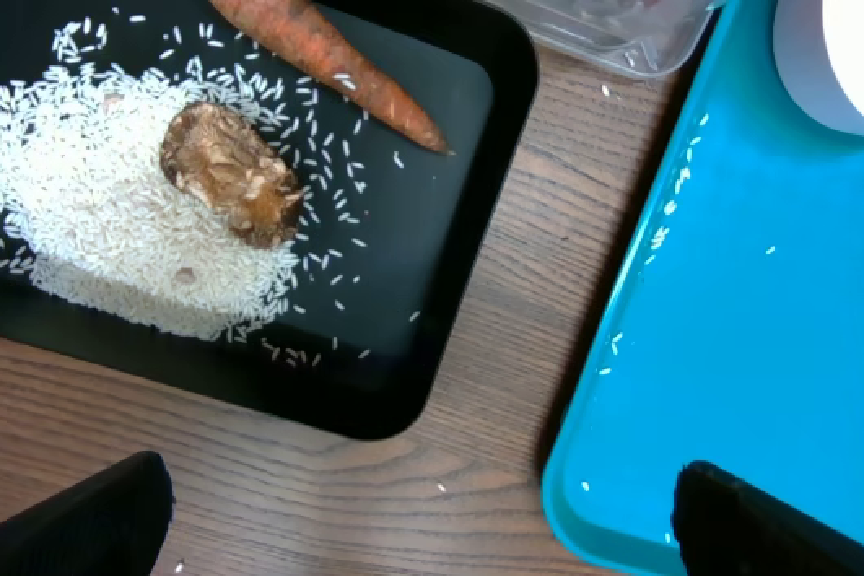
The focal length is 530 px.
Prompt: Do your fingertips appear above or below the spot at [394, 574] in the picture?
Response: In the picture, the fingertips are above the spot at [394, 574].

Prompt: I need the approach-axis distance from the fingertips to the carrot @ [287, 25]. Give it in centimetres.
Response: About 17.2 centimetres, forward only.

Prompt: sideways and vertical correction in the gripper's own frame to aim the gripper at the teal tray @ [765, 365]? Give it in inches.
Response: The gripper should go 7.2 inches to the right and 3.4 inches down.

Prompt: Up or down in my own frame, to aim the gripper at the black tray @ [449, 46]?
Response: The gripper should go up.

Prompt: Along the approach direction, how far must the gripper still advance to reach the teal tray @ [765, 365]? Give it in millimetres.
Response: Around 166 millimetres forward.

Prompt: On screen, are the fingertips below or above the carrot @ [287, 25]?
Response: The fingertips appear below the carrot @ [287, 25] in the 2D image.

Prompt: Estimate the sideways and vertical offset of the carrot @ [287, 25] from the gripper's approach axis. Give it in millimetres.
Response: The sideways and vertical offset from the gripper's axis to the carrot @ [287, 25] is 56 millimetres to the left and 77 millimetres up.

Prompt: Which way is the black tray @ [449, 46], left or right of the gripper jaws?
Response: Right, that's it.

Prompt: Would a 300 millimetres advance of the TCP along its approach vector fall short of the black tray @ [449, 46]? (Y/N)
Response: N

